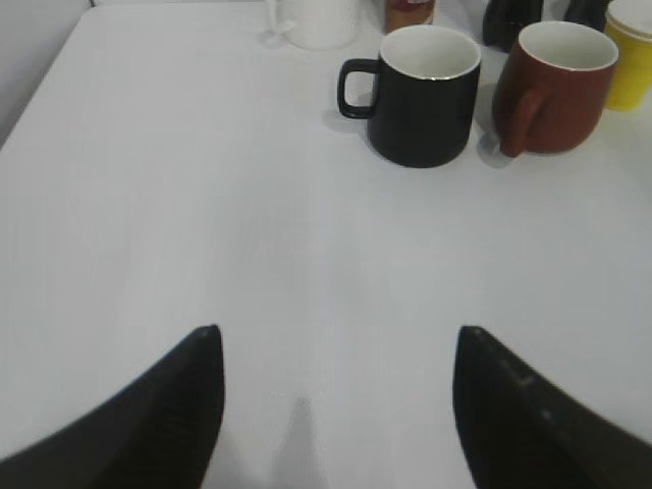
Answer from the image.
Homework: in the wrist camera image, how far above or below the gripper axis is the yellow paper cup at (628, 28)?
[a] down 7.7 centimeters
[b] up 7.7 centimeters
b
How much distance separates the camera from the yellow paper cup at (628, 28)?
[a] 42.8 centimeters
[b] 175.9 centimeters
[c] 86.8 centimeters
a
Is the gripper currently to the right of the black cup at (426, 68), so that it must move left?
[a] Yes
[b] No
b
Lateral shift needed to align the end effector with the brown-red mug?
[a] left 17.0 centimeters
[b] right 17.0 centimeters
b
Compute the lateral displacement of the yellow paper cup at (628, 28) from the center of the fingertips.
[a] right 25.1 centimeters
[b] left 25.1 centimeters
a
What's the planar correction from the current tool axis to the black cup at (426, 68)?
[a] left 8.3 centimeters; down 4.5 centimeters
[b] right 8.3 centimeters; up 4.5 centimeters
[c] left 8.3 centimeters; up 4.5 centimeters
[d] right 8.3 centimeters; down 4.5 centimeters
b
